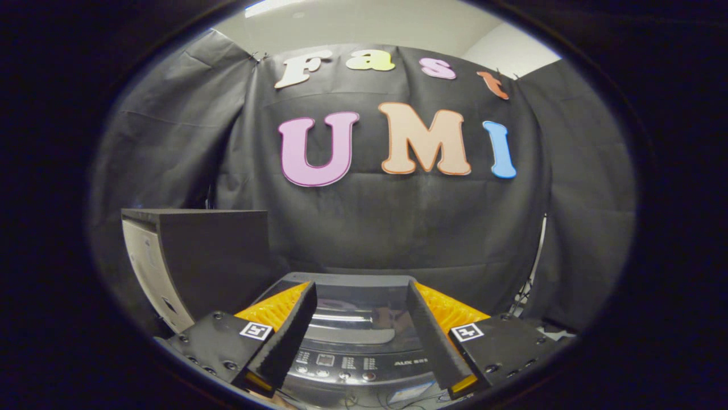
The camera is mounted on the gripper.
How much farther than the dark top-loading washing machine at [355, 285] is the spot at [240, 102] from the camera? No need to be exact. -> 121 millimetres
Depth reading at the spot at [437, 167]? No need to be exact. -> 576 millimetres
Straight-line distance, the dark top-loading washing machine at [355, 285] to the spot at [240, 102]? No need to be exact. -> 951 millimetres
distance camera the spot at [413, 263]
No need to be exact. -> 607 millimetres
Compute the norm of the vector from the spot at [309, 237] to the spot at [451, 287]. No need to be exact. -> 571 millimetres
Compute the depth of the spot at [309, 237] in camera coordinates. No need to be exact. -> 623 millimetres
Checking: how far is the spot at [451, 287] from my camera right now? No need to be exact. -> 608 millimetres
